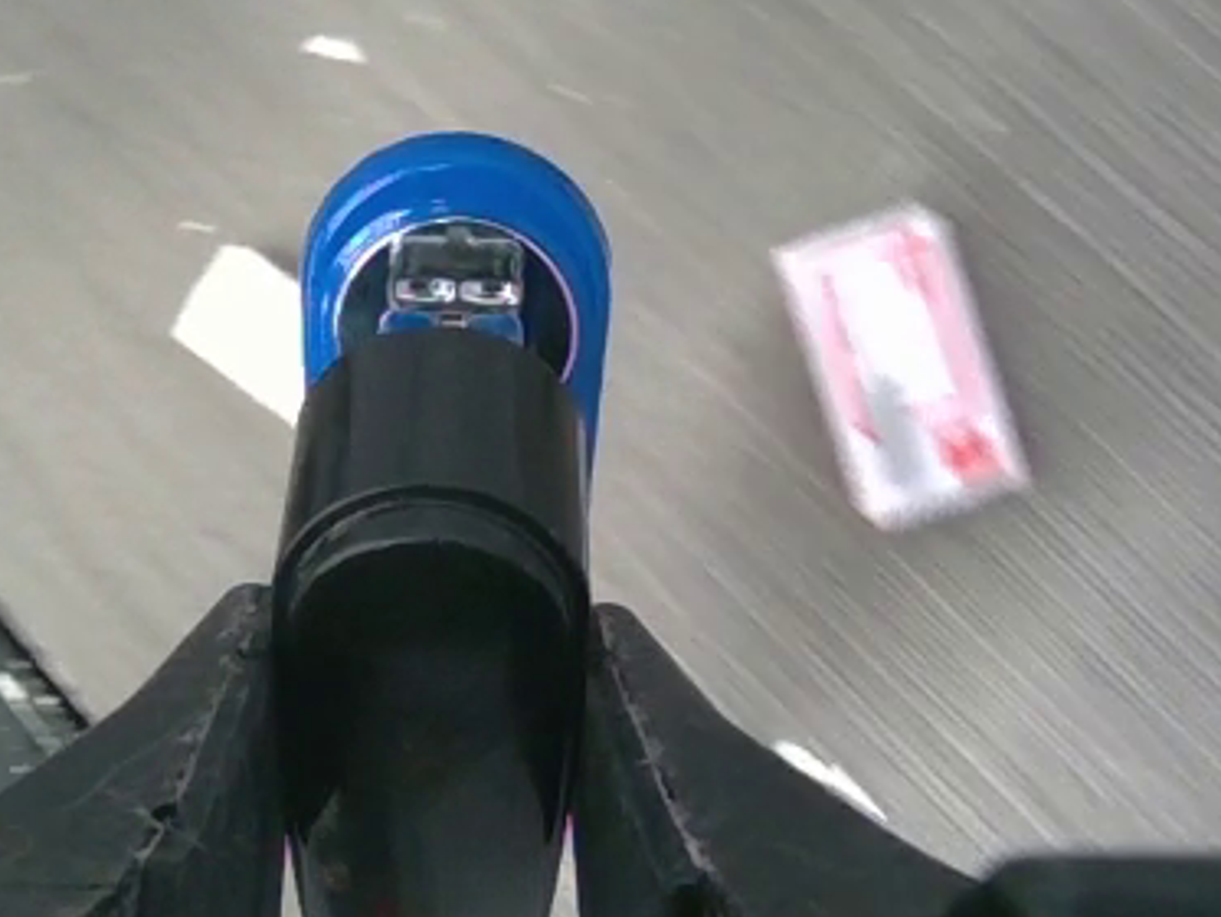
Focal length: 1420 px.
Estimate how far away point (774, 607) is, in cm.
35.7
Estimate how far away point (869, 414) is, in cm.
33.3
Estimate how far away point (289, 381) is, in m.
0.377
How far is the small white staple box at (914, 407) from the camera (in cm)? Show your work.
True size ≈ 7.1 cm
Endpoints: (855, 224), (949, 514)
Apparent size = √((949 - 855)² + (514 - 224)²) = 305 px
Depth = focal length · true size / apparent size = 1420 · 7.1 / 305 = 33.1 cm
